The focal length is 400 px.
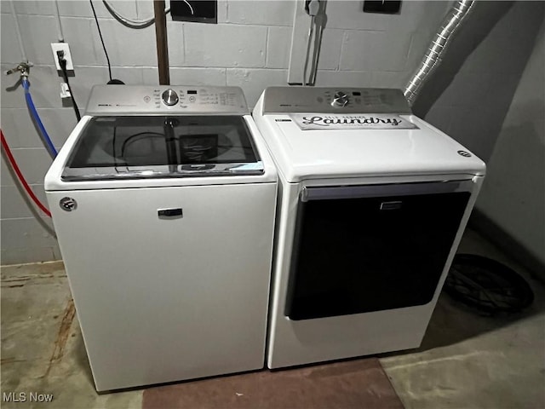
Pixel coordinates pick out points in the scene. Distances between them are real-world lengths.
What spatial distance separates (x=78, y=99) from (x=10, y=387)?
1.16 metres

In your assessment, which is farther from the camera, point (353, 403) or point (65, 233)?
point (353, 403)

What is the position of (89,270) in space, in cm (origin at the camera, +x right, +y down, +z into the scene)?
(-55, 20, 121)

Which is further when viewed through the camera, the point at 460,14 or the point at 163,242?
the point at 460,14

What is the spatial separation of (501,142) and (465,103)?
0.45 metres

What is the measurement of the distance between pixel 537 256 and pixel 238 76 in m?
1.91

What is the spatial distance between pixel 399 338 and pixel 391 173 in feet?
2.67

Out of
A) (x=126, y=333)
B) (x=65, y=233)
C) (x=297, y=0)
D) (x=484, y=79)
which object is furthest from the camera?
(x=484, y=79)

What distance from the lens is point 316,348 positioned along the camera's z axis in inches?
62.4

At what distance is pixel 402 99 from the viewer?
1.67 metres

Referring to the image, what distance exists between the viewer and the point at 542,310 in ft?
6.64

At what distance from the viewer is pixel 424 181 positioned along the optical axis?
1.27 meters

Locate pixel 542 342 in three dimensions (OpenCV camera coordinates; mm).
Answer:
(1248, 641, 1841)

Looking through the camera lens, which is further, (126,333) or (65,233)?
(126,333)

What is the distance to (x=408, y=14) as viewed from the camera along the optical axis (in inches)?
70.4

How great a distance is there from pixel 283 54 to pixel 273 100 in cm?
36

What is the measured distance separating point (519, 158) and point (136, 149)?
2137mm

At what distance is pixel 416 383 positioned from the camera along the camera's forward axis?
162 centimetres

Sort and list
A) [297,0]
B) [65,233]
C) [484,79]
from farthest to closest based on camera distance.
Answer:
1. [484,79]
2. [297,0]
3. [65,233]

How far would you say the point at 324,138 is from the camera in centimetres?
135

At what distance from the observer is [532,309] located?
6.64ft

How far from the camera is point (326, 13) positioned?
5.60ft

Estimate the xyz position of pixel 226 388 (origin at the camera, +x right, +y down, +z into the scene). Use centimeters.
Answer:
(-18, 71, 155)
